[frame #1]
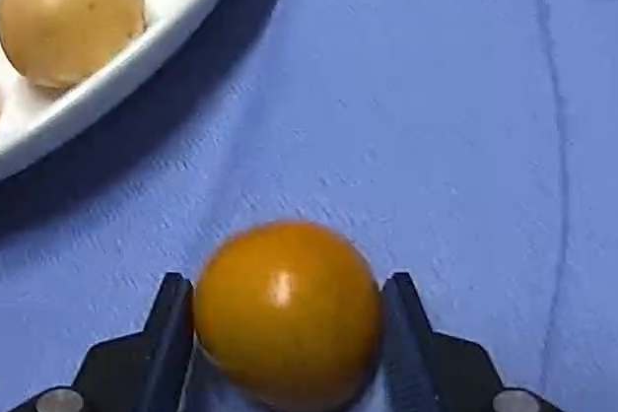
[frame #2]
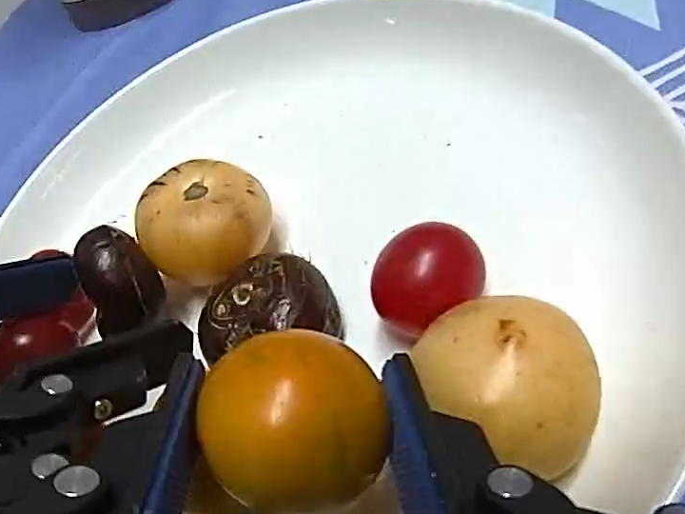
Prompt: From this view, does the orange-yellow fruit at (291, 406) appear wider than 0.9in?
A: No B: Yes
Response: B

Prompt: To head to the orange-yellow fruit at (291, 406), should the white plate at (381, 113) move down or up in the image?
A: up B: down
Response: B

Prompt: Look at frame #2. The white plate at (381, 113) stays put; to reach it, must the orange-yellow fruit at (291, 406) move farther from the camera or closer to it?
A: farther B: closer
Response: A

